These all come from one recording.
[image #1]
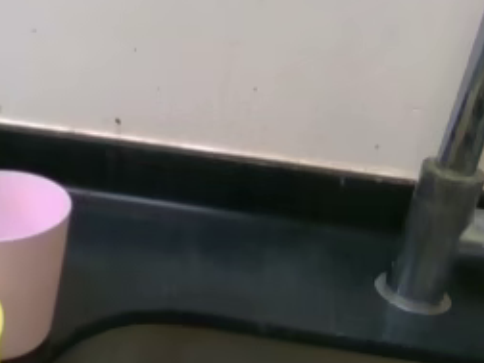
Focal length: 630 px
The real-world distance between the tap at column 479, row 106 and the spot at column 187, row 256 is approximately 20 centimeters.
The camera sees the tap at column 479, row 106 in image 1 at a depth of 38 centimeters.
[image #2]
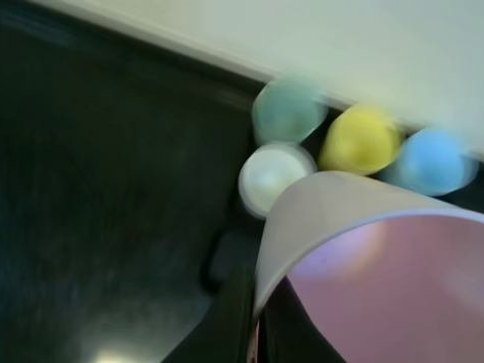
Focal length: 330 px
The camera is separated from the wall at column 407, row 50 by 37 centimeters.
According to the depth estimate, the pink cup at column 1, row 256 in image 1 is 28 centimeters from the camera.
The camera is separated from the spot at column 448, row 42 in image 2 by 36 centimeters.
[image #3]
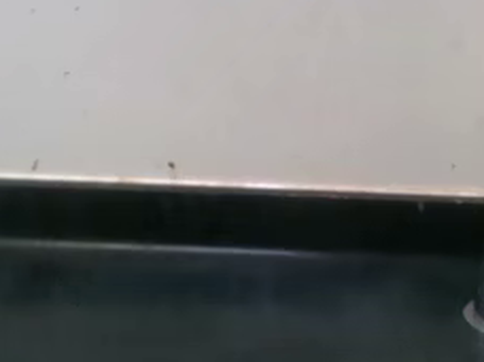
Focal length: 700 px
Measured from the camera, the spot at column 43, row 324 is 42 centimeters away.
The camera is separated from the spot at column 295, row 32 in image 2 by 39 centimeters.
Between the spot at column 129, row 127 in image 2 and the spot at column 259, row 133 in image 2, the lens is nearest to the spot at column 259, row 133 in image 2.
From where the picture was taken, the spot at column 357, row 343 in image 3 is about 39 centimeters away.
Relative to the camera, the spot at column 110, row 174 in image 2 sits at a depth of 42 centimeters.
